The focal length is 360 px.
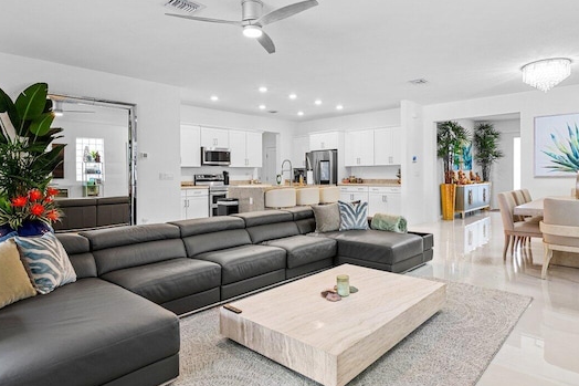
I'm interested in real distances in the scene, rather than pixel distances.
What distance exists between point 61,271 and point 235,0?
8.21ft

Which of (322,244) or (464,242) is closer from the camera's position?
(322,244)

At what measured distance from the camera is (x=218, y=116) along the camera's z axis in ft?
27.5

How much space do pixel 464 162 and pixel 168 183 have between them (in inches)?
296

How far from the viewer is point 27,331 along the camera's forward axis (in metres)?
1.82

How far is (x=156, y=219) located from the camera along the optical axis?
6090 millimetres

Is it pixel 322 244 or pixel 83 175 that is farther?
pixel 83 175

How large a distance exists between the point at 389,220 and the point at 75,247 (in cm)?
337

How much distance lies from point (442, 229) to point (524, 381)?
533cm

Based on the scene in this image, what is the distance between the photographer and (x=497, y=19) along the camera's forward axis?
3378mm

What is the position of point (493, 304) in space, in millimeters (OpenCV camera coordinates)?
(1773, 969, 3074)

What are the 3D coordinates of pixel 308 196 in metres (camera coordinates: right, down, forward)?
(0.30, 0.05, 5.51)

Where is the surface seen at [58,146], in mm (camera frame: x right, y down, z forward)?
(-2690, -543, 4324)

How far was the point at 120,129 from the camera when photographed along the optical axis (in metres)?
5.64

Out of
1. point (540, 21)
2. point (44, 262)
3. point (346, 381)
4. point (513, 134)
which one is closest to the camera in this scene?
point (346, 381)

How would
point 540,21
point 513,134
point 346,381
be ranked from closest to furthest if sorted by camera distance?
point 346,381 → point 540,21 → point 513,134

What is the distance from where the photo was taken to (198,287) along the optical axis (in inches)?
117

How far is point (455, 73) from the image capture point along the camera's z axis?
5280mm

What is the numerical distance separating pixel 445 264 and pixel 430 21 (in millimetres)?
2831

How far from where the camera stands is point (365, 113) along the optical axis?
8.73m

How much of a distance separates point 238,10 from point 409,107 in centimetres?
500

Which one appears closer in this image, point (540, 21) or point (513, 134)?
point (540, 21)

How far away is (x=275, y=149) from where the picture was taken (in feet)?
32.4
